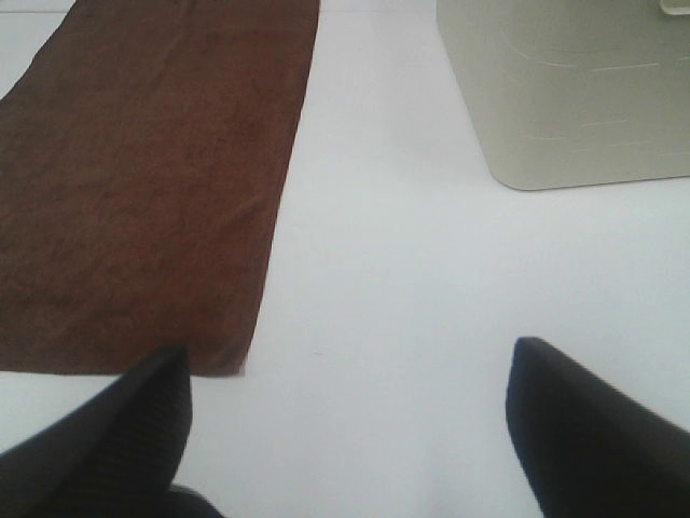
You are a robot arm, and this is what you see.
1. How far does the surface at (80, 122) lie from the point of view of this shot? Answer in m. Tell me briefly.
Depth: 0.530 m.
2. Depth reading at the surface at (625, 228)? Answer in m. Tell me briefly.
Around 0.442 m.
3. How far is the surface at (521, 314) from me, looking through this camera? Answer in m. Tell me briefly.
About 0.394 m.
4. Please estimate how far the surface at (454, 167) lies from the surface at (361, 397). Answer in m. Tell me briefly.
Roughly 0.231 m.
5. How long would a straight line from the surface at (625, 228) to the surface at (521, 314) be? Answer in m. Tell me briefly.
Roughly 0.128 m in a straight line.
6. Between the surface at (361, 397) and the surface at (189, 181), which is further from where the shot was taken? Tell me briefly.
the surface at (189, 181)
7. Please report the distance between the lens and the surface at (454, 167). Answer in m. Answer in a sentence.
Its depth is about 0.488 m.
